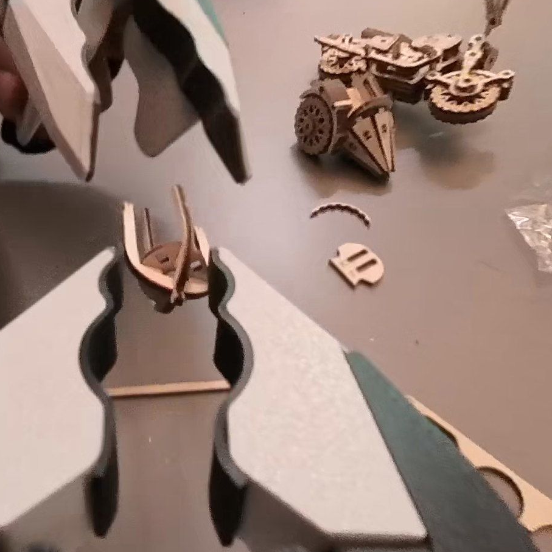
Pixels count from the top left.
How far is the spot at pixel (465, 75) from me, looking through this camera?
about 12.3 in
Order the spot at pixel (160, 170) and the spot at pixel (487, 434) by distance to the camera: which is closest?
the spot at pixel (487, 434)
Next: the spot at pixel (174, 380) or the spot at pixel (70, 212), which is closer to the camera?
the spot at pixel (174, 380)
